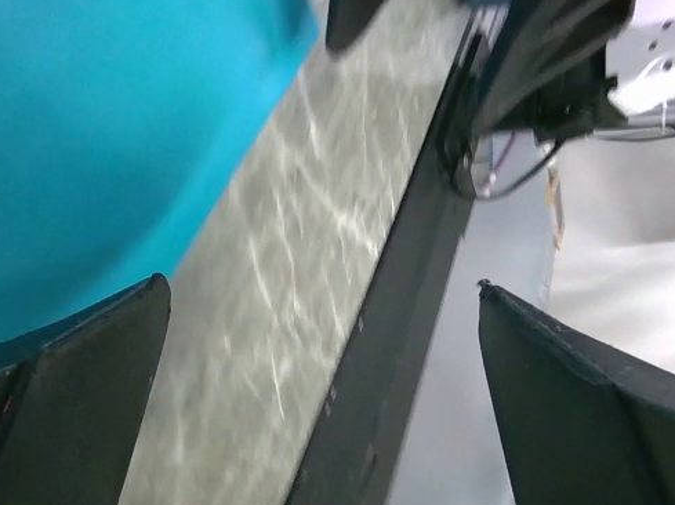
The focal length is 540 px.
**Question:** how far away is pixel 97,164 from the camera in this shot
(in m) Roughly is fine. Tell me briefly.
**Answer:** From where the picture was taken, pixel 97,164 is about 0.20 m away.

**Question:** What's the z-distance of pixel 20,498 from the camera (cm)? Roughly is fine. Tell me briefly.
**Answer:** Pixel 20,498 has a depth from the camera of 8 cm.

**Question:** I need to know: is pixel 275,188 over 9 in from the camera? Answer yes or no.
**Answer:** Yes.

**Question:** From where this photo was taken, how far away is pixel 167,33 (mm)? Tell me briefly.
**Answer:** The distance between the lens and pixel 167,33 is 223 mm.

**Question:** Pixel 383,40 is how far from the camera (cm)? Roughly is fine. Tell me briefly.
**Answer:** Pixel 383,40 sits 40 cm from the camera.

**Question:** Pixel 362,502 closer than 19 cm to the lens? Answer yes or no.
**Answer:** No.

